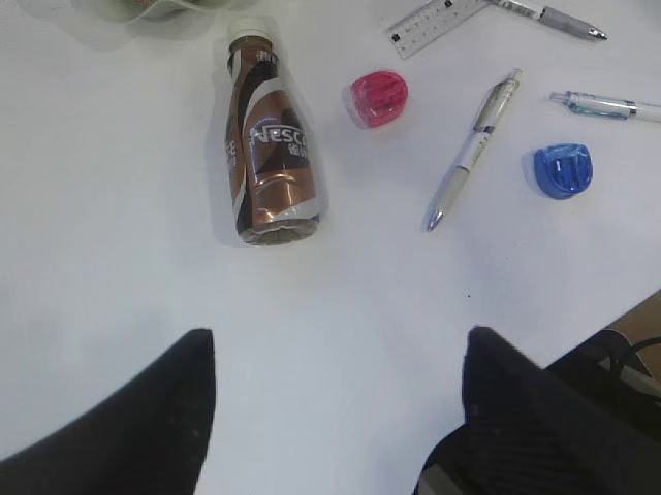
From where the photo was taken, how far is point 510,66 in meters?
0.408

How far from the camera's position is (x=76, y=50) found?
411 millimetres

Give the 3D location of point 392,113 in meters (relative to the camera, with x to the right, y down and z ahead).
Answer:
(0.047, -0.089, 0.387)

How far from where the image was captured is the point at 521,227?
15.07 inches

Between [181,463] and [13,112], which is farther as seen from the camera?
[13,112]

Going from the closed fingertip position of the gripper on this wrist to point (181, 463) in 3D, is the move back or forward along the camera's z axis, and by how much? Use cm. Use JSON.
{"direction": "back", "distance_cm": 2.4}

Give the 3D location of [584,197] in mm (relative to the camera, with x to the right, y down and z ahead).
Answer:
(191, -25, 387)

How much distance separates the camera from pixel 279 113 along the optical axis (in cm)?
34.8

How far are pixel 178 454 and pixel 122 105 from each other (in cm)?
36.3

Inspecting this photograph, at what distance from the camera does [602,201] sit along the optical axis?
0.387 m

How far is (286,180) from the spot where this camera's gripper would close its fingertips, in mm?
223

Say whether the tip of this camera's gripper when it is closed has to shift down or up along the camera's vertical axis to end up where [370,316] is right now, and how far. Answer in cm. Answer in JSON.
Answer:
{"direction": "down", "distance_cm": 3.0}

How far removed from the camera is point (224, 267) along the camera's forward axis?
0.377 m

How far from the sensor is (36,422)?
0.355m

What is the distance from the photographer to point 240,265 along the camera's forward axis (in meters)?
0.377

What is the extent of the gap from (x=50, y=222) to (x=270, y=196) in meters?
0.180

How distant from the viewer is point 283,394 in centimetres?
35.9

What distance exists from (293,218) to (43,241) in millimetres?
197

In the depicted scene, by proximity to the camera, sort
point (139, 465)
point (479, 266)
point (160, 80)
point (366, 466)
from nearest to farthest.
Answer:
point (139, 465)
point (366, 466)
point (479, 266)
point (160, 80)

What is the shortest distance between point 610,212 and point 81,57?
429mm

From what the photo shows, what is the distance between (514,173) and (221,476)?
12.00 inches

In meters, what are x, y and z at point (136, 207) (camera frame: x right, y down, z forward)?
(-0.147, -0.018, 0.385)

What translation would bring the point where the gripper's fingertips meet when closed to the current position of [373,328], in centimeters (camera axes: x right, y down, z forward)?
(2.8, 3.9, 24.7)

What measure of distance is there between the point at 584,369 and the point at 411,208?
595 millimetres

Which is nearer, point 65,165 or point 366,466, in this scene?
point 366,466

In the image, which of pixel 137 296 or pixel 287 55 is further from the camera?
pixel 287 55

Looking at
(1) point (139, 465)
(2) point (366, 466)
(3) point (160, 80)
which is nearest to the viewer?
(1) point (139, 465)
